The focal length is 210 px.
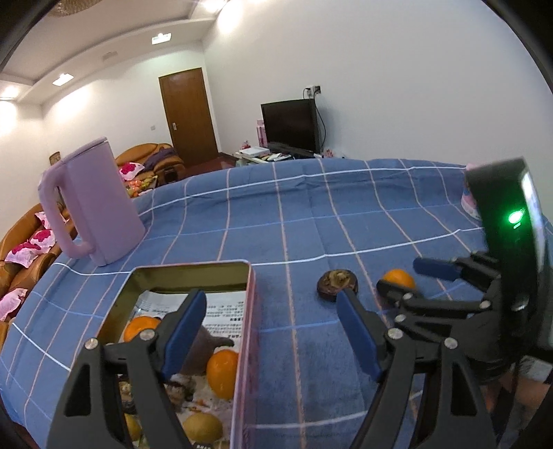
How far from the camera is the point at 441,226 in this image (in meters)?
0.260

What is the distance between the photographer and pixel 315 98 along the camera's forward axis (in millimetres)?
1405

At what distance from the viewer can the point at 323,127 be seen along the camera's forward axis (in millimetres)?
1475

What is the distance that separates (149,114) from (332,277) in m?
4.311

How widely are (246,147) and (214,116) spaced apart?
218.9 centimetres

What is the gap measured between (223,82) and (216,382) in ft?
12.317

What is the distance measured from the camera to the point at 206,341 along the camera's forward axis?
0.474 ft

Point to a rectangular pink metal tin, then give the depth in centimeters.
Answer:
(250,332), 14.5 centimeters

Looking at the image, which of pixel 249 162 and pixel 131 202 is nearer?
pixel 131 202

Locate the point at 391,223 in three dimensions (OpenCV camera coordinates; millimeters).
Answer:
(188, -20, 290)

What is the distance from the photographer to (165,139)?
337.3cm

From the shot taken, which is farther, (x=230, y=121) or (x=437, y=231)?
(x=230, y=121)

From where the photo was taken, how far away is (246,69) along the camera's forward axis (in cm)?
200.4

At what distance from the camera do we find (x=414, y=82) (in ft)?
2.242

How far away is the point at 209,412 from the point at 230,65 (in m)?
3.399

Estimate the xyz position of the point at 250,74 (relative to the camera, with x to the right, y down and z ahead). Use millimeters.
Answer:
(-243, -1949, 1984)

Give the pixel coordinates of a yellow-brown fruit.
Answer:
[202,427]

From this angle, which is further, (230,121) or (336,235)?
(230,121)

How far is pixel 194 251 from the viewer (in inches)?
11.72
